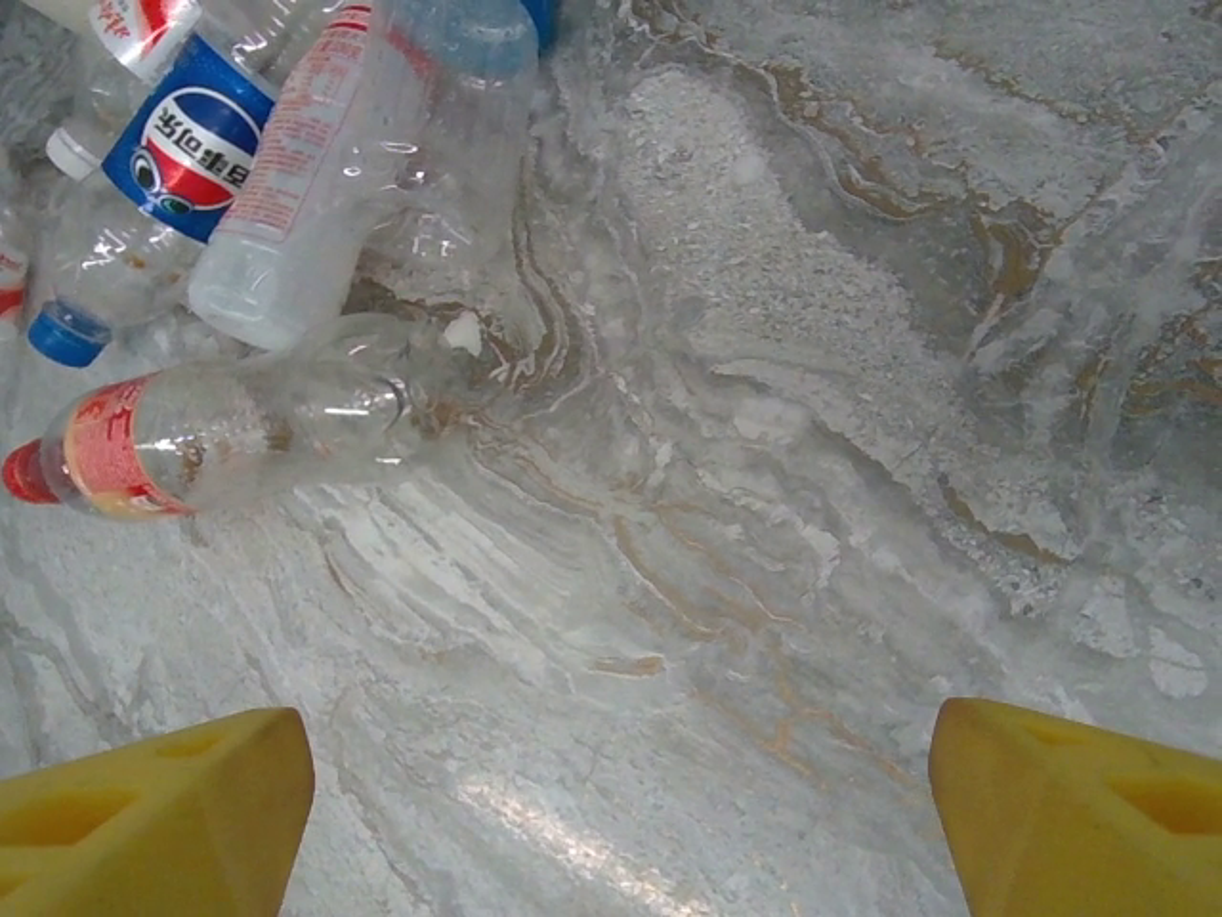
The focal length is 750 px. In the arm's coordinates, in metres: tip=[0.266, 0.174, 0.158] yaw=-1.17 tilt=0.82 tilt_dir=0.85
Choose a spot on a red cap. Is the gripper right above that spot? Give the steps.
Red cap: at (23, 467)
Where the gripper would land: (827, 698)
Error right in the image ~ -0.349 m
Error up in the image ~ 0.108 m
Image right, in the arm's axes = (cos(yaw), sin(yaw)) = (cos(-1.17), sin(-1.17)) = (0.390, -0.921)
Image up, in the arm's axes = (-sin(yaw), cos(yaw)) = (0.921, 0.390)
Move = error right * image right + error up * image up = -0.349 * (0.390, -0.921) + 0.108 * (0.921, 0.390) = (-0.037, 0.364) m
Goal = tip + move = (0.266, 0.174) + (-0.037, 0.364) = (0.229, 0.538) m
Length of the move = sqrt((-0.037)**2 + 0.364**2) = 0.366 m
Lined up (within 0.02 m)? 0.366 >= 0.02, so no
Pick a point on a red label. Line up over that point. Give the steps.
Red label: at (100, 440)
Where the gripper would land: (827, 698)
Error right in the image ~ -0.260 m
Error up in the image ~ 0.101 m
Image right, in the arm's axes = (cos(yaw), sin(yaw)) = (cos(-1.17), sin(-1.17)) = (0.390, -0.921)
Image up, in the arm's axes = (-sin(yaw), cos(yaw)) = (0.921, 0.390)
Move = error right * image right + error up * image up = -0.260 * (0.390, -0.921) + 0.101 * (0.921, 0.390) = (-0.008, 0.279) m
Goal = tip + move = (0.266, 0.174) + (-0.008, 0.279) = (0.258, 0.453) m
Length of the move = sqrt((-0.008)**2 + 0.279**2) = 0.279 m
Lined up before the move (within 0.02 m)? 0.279 >= 0.02, so no
